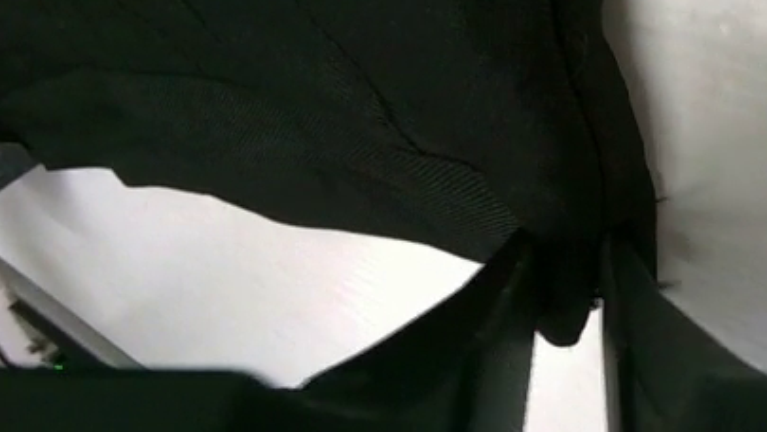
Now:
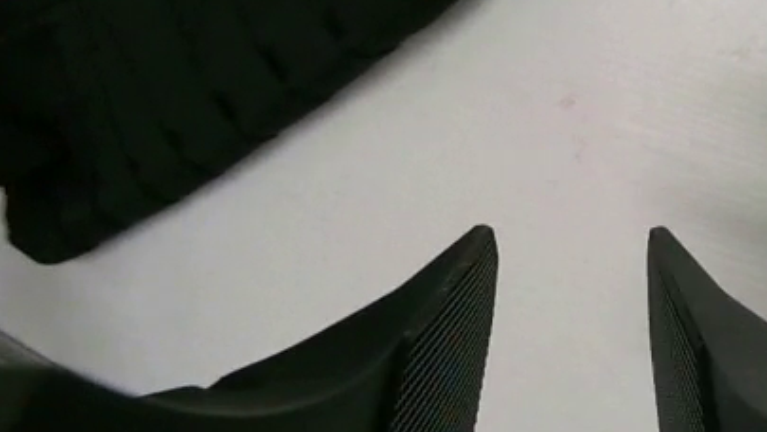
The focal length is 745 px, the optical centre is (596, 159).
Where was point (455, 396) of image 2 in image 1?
on the gripper
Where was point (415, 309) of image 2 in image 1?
on the gripper
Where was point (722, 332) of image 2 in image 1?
on the gripper
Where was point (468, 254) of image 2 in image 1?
on the gripper
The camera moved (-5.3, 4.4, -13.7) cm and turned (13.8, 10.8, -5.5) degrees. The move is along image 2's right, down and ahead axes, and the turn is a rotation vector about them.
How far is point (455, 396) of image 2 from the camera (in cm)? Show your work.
In image 1: it moves with the camera, so can't triangulate
Depth ~ 11.1 cm
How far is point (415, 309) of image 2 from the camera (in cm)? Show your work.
In image 1: it moves with the camera, so can't triangulate
Depth ~ 10.1 cm
